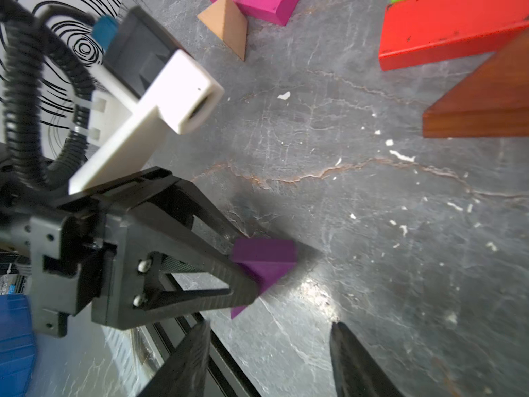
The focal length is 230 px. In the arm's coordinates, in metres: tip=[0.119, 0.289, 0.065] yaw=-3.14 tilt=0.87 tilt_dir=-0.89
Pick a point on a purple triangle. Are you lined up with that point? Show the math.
Purple triangle: pixel (265, 261)
Spot straight below the gripper: (326, 306)
Offset right in the image ≈ -0.025 m
Offset up in the image ≈ 0.025 m
Image right, in the arm's axes = (cos(yaw), sin(yaw)) = (cos(-3.14), sin(-3.14)) = (-1.000, -0.002)
Image up, in the arm's axes = (-sin(yaw), cos(yaw)) = (0.002, -1.000)
Move = offset right · image right + offset up · image up = -0.025 · (-1.000, -0.002) + 0.025 · (0.002, -1.000) = (0.025, -0.025) m
Target = tip + move = (0.119, 0.289) + (0.025, -0.025) = (0.144, 0.264) m
Length of the move = √(0.025² + (-0.025)²) = 0.035 m
Lined up (within 0.02 m)? 0.035 ≥ 0.02, so no
